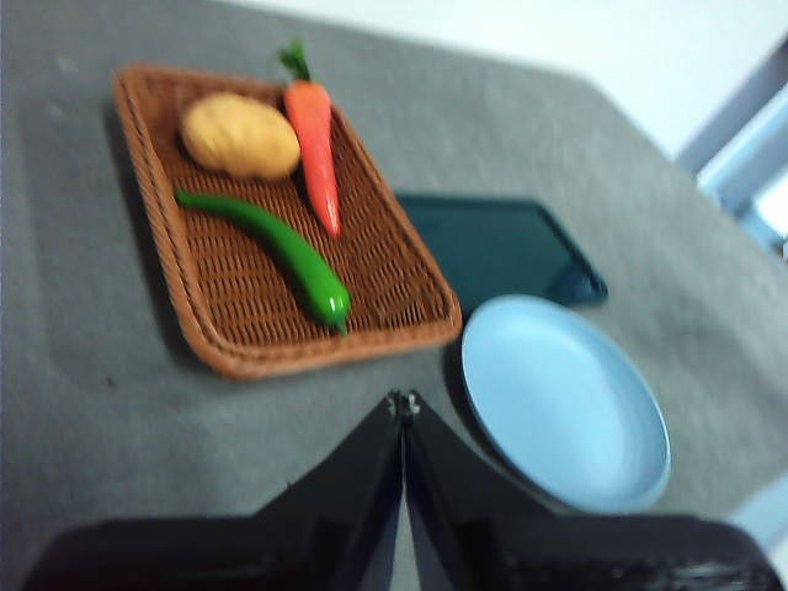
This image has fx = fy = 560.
Tell me whether the long glossy green pepper seen at x=299, y=259 sits left of the fingers.
Answer:
Yes
Forward gap along the gripper's pointing direction between gripper tips and the long glossy green pepper seen at x=299, y=259? Use cm. No need to be exact. Spell it out.
Answer:
Twenty-seven centimetres
